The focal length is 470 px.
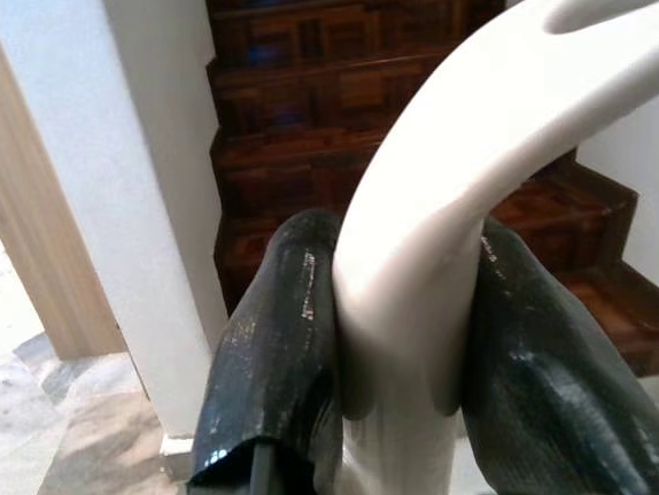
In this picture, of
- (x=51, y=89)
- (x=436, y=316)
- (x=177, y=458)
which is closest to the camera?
(x=436, y=316)

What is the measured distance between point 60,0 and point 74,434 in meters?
1.000

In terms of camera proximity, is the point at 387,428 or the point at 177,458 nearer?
the point at 387,428

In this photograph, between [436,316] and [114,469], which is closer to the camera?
[436,316]

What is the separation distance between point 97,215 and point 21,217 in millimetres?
617

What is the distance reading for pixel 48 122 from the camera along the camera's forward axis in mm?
627

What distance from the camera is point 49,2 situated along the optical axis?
552 millimetres

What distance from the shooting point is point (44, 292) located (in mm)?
1270

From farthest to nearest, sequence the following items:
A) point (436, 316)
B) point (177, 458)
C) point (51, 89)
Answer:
1. point (177, 458)
2. point (51, 89)
3. point (436, 316)

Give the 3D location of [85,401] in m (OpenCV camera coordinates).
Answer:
(-0.646, 0.407, 1.232)

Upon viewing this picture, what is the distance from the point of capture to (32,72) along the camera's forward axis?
1.947 ft

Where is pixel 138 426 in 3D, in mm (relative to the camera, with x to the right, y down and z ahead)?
(-462, 432, 1129)

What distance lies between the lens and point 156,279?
76.8 cm

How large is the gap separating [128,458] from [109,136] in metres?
0.768

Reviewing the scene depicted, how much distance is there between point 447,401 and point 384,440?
0.013m

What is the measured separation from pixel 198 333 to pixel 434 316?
32.35 inches

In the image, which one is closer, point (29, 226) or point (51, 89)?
point (51, 89)

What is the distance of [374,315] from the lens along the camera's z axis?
2.45 inches

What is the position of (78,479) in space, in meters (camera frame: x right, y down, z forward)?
(-0.547, 0.505, 1.022)

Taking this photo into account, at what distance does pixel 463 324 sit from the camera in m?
0.066

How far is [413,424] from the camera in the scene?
0.075 metres

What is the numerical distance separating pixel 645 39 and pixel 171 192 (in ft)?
2.473

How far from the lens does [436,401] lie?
0.072 metres
